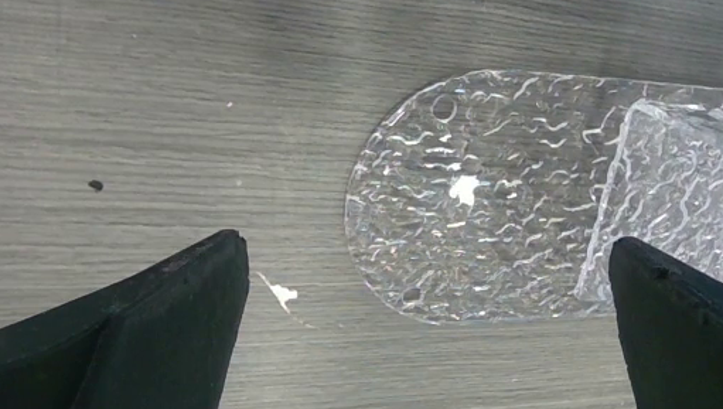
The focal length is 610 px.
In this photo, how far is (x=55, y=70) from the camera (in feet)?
0.68

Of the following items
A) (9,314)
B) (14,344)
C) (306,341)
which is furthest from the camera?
(306,341)

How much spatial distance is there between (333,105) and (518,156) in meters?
0.08

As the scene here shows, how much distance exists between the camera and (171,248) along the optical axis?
24.2 centimetres

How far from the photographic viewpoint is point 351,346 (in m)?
0.28

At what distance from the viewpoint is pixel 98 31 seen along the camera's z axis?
0.665 ft

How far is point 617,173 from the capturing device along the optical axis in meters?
0.26

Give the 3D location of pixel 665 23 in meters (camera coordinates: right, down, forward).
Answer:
(0.125, -0.074, 0.234)

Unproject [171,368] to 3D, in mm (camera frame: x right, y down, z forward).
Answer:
(-32, 28, 113)

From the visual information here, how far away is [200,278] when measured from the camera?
12.4 cm

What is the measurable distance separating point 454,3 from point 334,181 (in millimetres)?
81

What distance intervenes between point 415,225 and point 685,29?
5.52 inches

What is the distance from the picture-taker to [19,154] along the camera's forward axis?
216mm

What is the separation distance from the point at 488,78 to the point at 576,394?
188 millimetres

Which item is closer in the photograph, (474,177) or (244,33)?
(244,33)

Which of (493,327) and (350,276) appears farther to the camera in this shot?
(493,327)

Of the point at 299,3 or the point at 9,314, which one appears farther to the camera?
the point at 9,314

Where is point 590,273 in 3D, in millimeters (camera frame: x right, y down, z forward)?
(110, 33, 285)

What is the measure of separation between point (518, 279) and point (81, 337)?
0.22 metres

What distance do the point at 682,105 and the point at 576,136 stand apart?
1.99 inches

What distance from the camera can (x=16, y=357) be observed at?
0.08 metres

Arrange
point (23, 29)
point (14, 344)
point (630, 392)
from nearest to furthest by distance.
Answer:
point (14, 344) < point (23, 29) < point (630, 392)

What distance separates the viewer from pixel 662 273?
109mm
